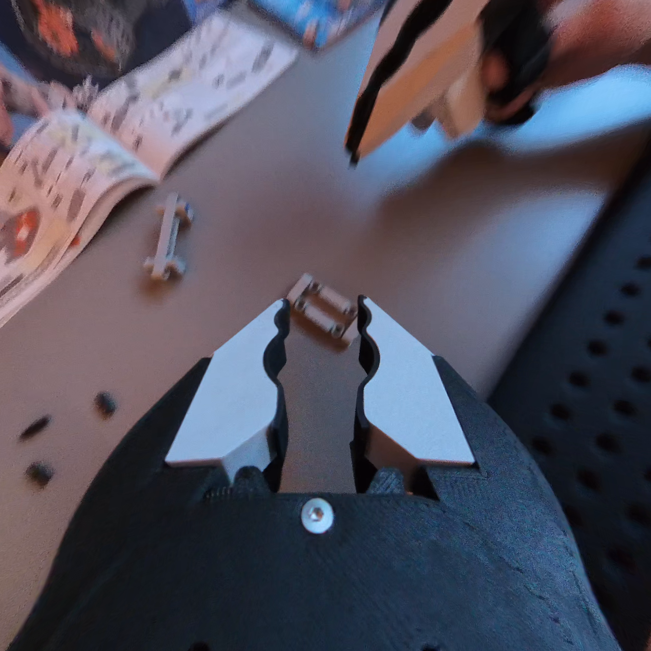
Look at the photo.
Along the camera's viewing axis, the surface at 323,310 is 196mm out.
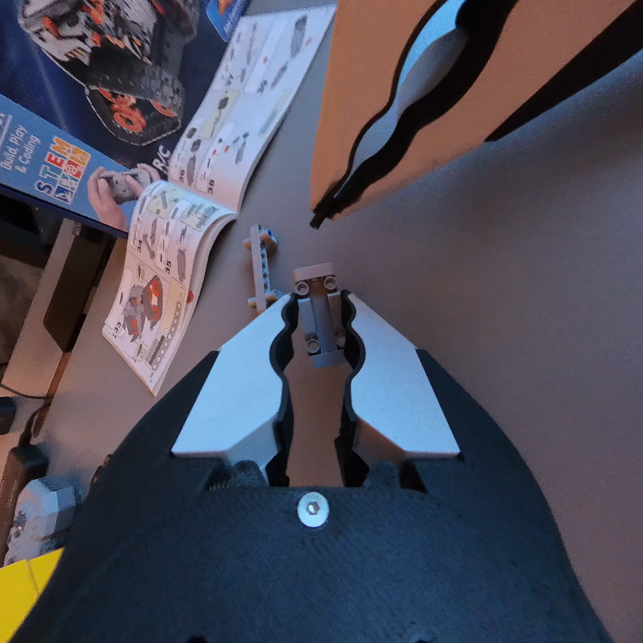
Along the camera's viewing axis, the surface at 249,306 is 215mm out.
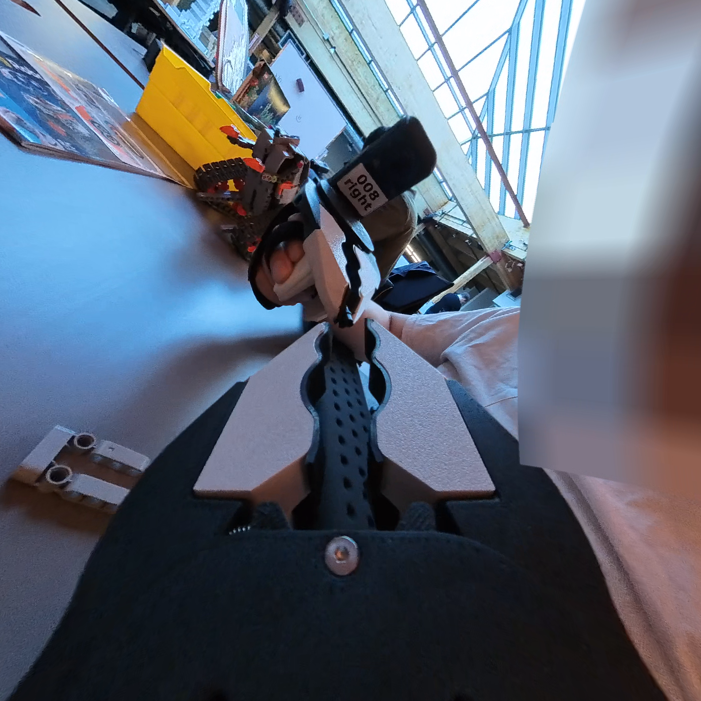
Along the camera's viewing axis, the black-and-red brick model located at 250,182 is 427mm out.
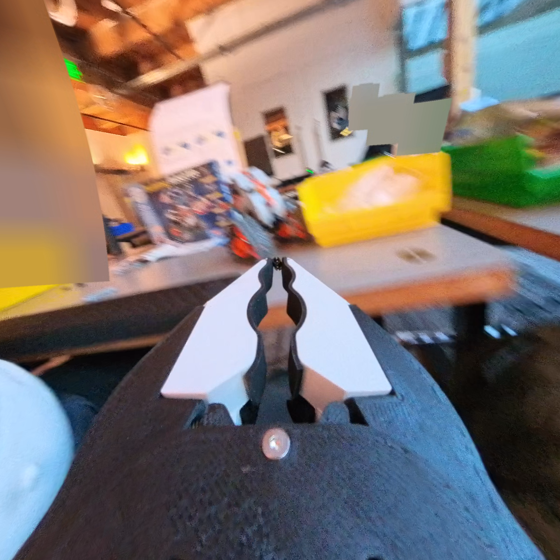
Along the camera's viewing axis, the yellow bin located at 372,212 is 366mm out.
